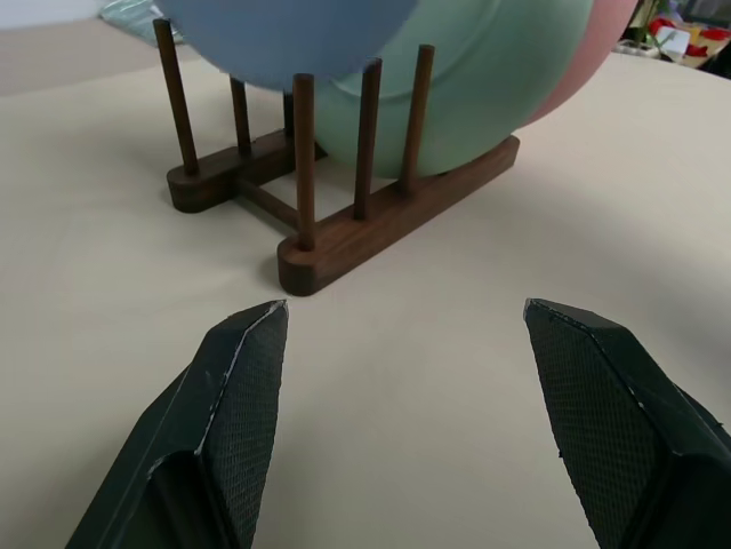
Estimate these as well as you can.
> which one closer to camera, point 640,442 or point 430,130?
point 640,442
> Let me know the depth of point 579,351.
3.1 inches
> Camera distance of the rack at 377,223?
9.1 inches
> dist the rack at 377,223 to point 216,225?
3.7 inches
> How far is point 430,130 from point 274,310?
6.7 inches
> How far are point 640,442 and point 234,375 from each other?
2.3 inches
